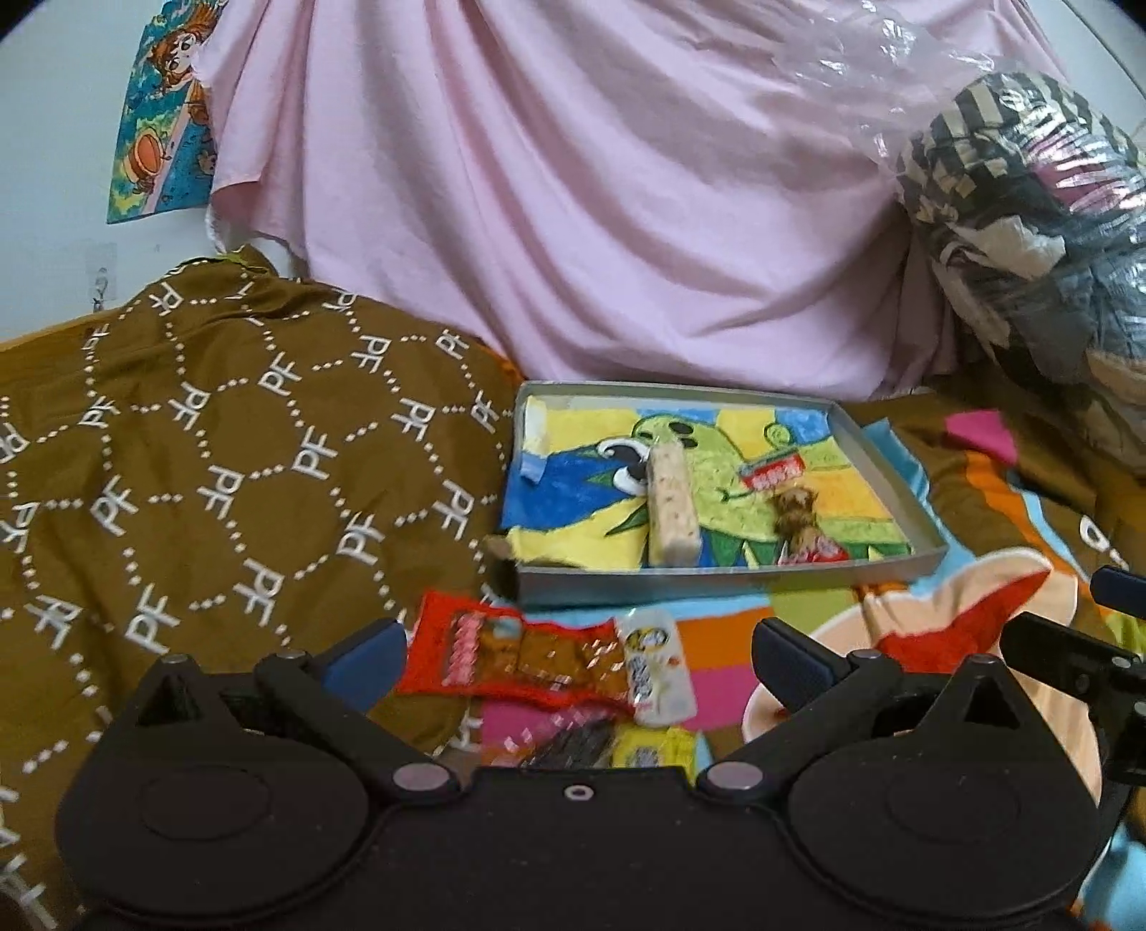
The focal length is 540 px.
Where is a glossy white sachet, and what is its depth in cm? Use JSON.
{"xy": [656, 669], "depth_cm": 30.7}
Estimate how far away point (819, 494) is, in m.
0.461
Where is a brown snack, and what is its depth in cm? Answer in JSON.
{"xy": [799, 522], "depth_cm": 39.7}
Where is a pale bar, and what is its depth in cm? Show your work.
Location: (672, 505)
Edge pixels: (648, 503), (693, 501)
Size in the image = √((693 - 648)² + (503 - 501)²) = 45 px
True size ≈ 3.3 cm
Depth = focal length × true size / size in the image = 540 × 3.3 / 45 = 39.6 cm
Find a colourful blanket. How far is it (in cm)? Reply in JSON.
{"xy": [724, 644], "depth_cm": 33.7}
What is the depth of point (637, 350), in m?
0.543
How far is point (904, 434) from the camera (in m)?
0.486
